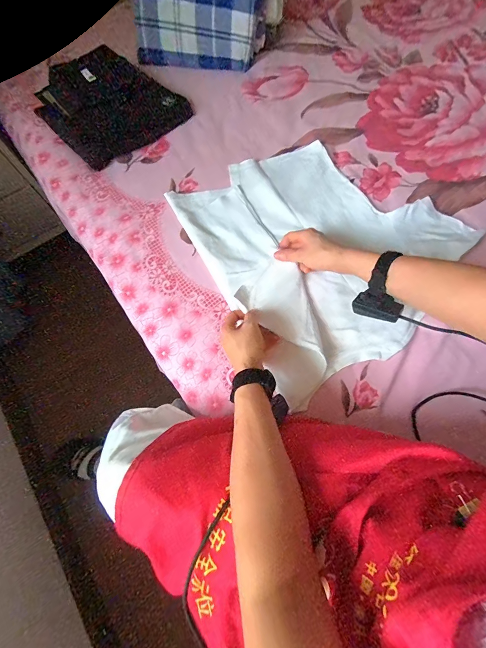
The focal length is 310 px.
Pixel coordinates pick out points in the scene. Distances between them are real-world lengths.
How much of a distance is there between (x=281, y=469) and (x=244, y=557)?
93 millimetres

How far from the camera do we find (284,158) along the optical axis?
0.697 m

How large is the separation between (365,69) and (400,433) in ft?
2.926

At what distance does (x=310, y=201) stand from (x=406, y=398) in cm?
43.5

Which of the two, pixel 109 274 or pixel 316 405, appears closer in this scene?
pixel 316 405

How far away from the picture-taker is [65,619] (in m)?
0.689

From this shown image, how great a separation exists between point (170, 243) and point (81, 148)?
333mm

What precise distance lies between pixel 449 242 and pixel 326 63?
1.959ft

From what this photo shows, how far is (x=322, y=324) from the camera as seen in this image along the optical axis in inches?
21.84

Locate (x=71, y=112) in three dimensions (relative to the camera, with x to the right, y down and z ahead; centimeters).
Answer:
(-39.0, -48.1, 69.7)

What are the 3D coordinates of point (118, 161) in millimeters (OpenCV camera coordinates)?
(-290, -379, 713)

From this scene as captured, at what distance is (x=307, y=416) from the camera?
501 mm

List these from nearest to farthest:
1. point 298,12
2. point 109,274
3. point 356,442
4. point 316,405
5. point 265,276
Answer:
point 356,442, point 316,405, point 265,276, point 109,274, point 298,12

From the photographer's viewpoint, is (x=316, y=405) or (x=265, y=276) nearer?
(x=316, y=405)

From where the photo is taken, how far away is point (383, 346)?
1.730 feet

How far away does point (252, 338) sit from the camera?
1.484 ft

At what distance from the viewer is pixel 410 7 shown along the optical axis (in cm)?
85.6

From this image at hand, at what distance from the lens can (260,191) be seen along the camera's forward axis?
26.08 inches

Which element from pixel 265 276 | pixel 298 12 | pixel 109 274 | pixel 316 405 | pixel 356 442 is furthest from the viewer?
pixel 298 12

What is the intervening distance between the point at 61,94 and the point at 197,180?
0.369 m

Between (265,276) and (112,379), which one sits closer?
(265,276)

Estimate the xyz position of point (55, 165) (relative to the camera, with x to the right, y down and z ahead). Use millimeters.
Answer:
(-433, -364, 707)

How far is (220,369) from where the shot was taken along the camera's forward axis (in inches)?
21.22
